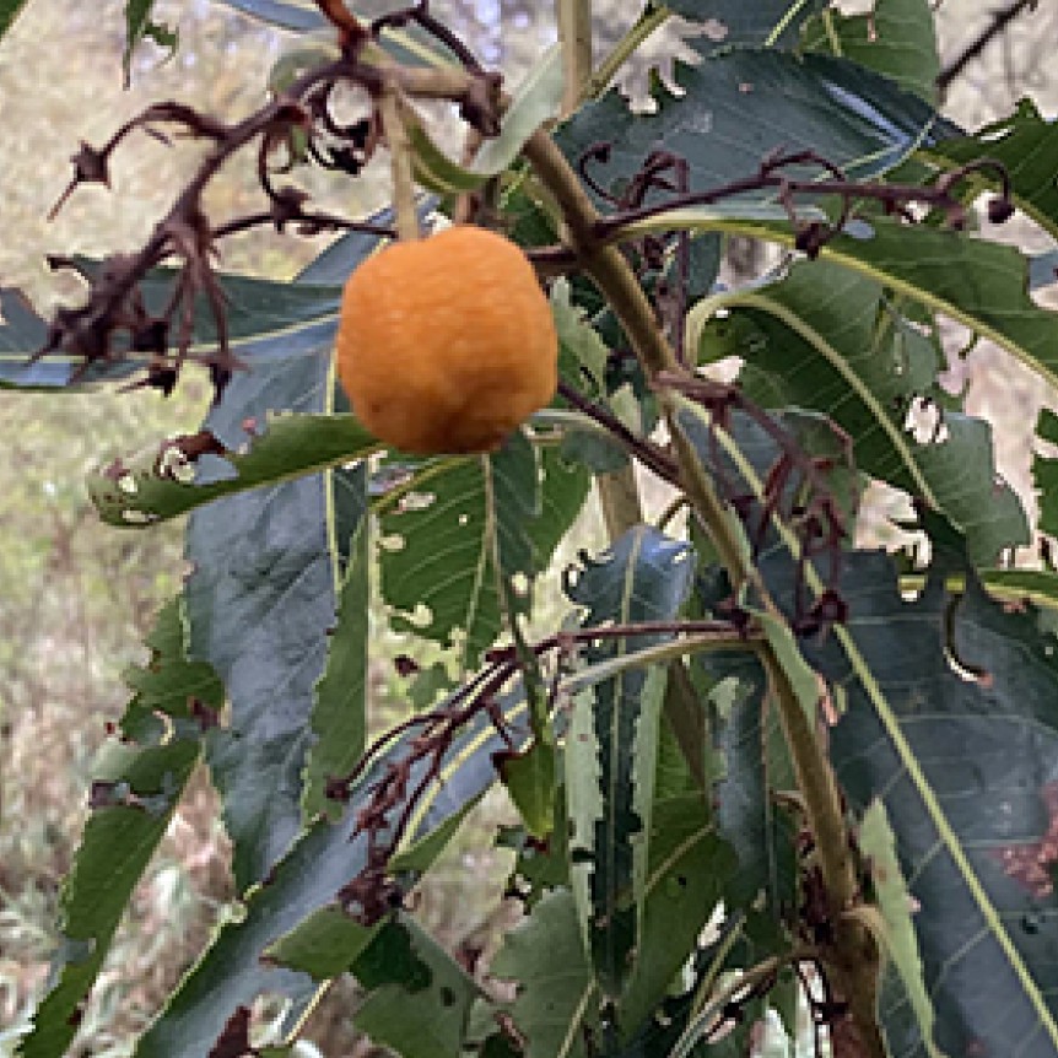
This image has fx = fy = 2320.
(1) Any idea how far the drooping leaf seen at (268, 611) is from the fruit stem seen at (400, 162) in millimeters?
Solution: about 157 mm
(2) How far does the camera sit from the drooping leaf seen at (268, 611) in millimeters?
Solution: about 416 mm
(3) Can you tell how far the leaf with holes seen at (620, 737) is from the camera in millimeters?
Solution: about 430 mm
